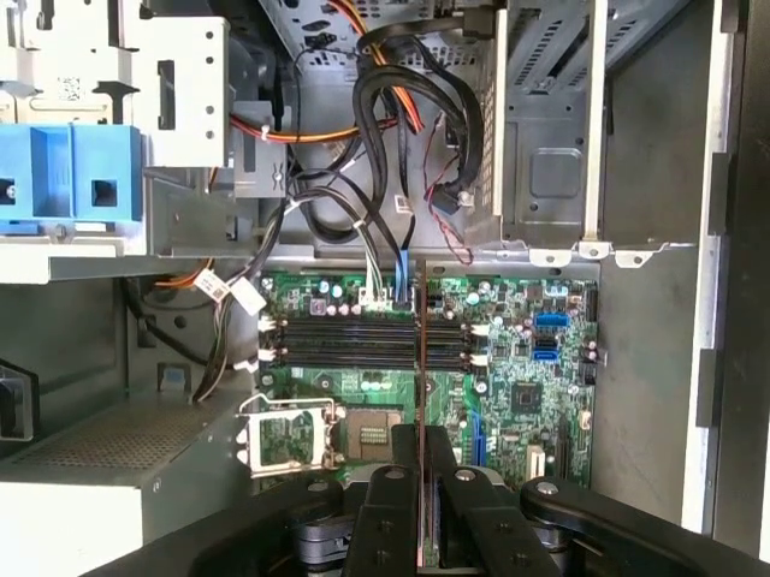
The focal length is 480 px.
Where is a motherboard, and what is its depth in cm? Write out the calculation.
Pixel: (511, 348)
Edge pixels: (263, 370), (593, 386)
Apparent size = √((593 - 263)² + (386 - 370)²) = 330 px
Physical size ≈ 24.0 cm
Depth = focal length · physical size / apparent size = 480 · 24.0 / 330 = 34.9 cm
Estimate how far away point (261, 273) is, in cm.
35.2
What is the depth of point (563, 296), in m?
0.336
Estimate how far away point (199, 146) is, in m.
0.198
